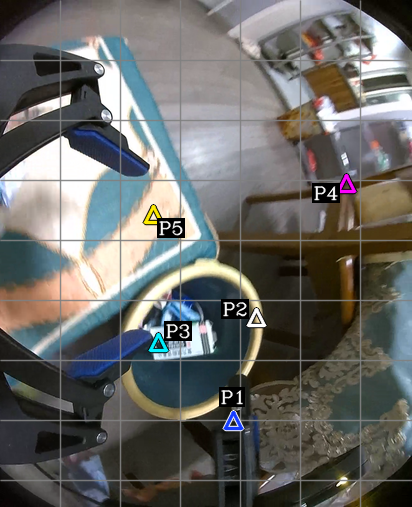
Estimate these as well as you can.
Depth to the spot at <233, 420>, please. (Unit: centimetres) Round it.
9 cm
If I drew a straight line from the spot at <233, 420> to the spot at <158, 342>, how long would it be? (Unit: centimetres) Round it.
32 cm
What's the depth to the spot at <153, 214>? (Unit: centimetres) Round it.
25 cm
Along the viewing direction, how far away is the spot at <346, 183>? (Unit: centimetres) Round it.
44 cm
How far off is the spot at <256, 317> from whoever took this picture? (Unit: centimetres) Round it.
34 cm
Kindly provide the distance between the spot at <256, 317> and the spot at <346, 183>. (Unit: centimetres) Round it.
48 cm
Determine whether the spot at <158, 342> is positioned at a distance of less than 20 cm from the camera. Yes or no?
no
